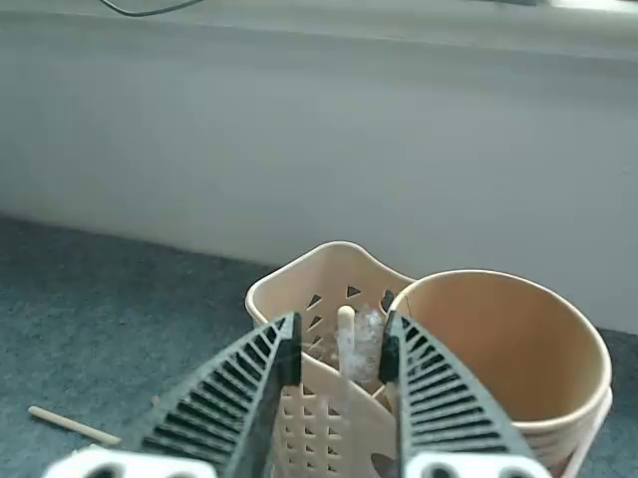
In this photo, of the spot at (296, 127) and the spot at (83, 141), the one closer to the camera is the spot at (296, 127).
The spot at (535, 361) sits 18.7 cm from the camera.
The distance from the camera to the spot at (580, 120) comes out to 33.8 cm.
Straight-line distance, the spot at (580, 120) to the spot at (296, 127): 23.0 cm.
